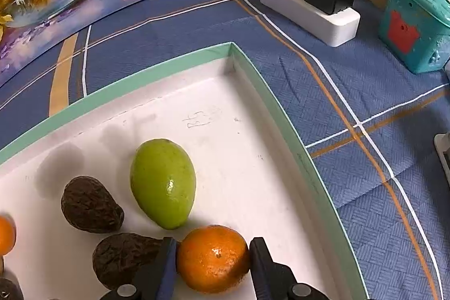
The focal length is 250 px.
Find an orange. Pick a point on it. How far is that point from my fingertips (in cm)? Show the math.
Where the fingertips would meet: at (213, 249), depth ≈ 12.9 cm
Orange: at (212, 259), depth ≈ 10.5 cm
Ahead = object depth - fingertip depth = 10.5 - 12.9 = -2.4 cm
Right of the fingertips ≈ 0.0 cm
Down from the fingertips ≈ -0.2 cm
Total distance = sqrt(ahead^2 + right^2 + down^2) = sqrt((-2.4)^2 + 0.0^2 + (-0.2)^2) = 2.4 cm
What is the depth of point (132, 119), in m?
0.188
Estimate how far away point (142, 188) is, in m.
0.131
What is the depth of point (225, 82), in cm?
18.8
